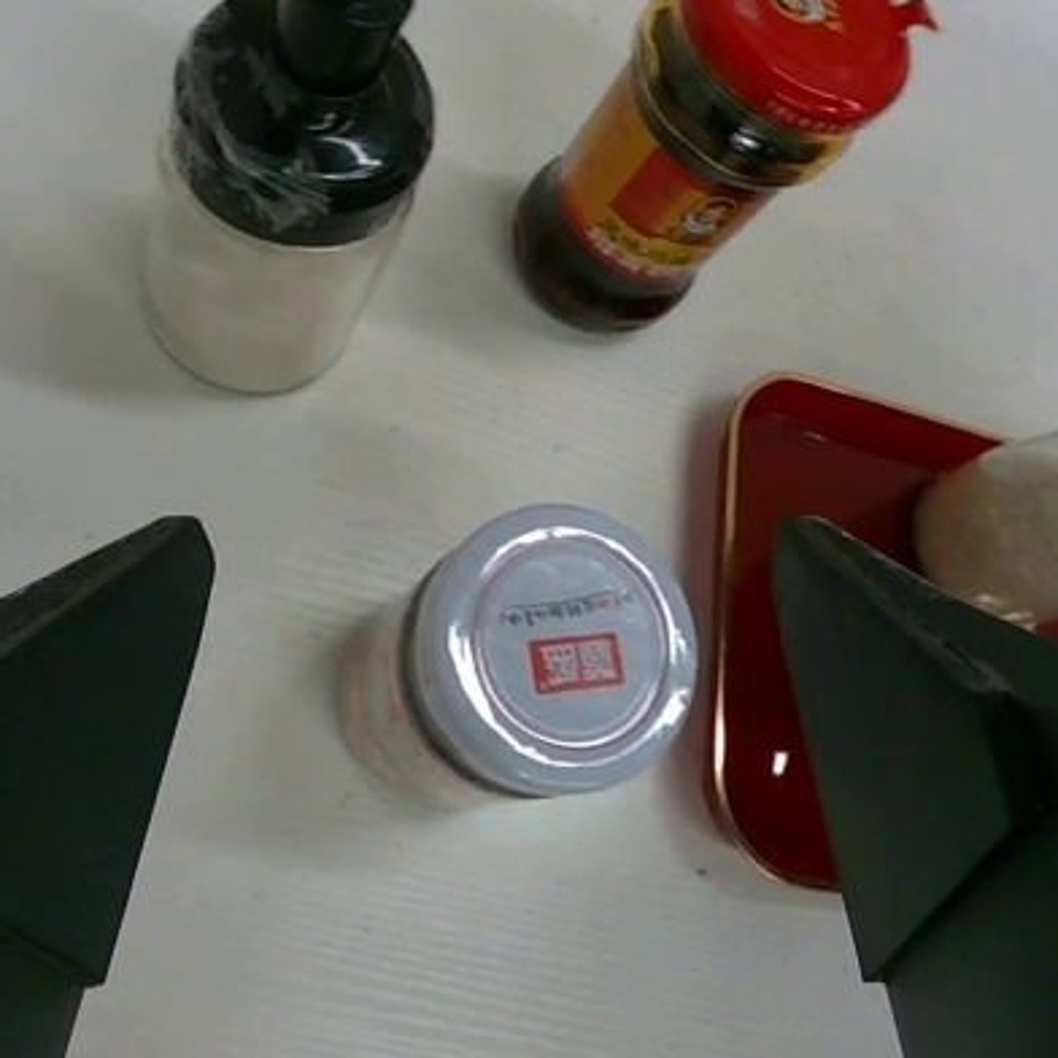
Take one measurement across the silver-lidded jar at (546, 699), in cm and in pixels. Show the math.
Physical span ≈ 5.9 cm
Edges: (430, 569), (621, 782)
Apparent span = √((621 − 430)² + (782 − 569)²) = 286 px
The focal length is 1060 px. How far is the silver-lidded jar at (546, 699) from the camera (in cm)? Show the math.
Depth = focal length × physical span ÷ apparent span = 1060 × 5.9 ÷ 286 = 21.9 cm
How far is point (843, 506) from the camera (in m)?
0.379
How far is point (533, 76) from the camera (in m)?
0.402
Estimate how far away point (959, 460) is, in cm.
40.2
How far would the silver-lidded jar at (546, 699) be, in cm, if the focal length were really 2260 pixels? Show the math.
Depth = focal length × physical span ÷ apparent span = 2260 × 5.9 ÷ 286 = 46.6 cm
